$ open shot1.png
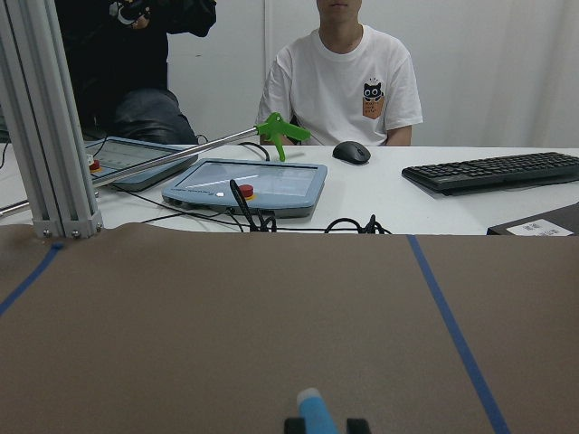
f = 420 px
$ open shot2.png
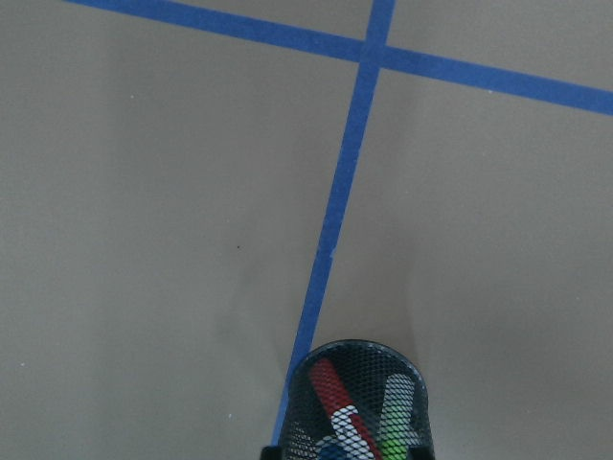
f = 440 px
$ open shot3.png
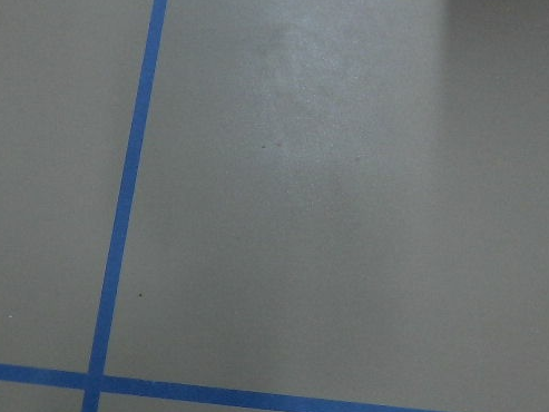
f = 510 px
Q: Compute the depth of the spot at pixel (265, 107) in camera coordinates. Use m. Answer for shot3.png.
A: 0.367 meters.
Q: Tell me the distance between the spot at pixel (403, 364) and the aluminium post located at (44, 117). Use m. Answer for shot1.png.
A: 0.407 meters.
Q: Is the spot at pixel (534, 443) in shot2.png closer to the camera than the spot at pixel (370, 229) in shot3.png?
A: Yes.
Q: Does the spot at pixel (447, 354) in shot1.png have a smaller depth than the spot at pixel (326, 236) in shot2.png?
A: No.
